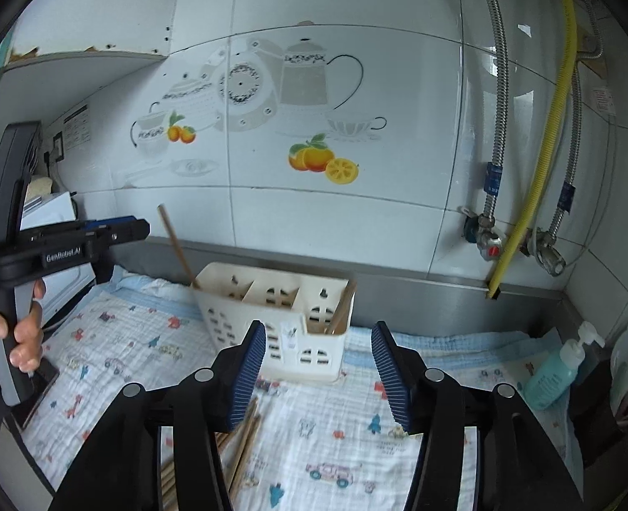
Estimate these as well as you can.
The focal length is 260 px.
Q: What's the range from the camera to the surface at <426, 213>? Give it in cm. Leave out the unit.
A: 34.2
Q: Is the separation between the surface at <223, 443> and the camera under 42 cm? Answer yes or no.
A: yes
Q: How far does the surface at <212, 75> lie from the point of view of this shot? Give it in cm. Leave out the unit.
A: 29.9
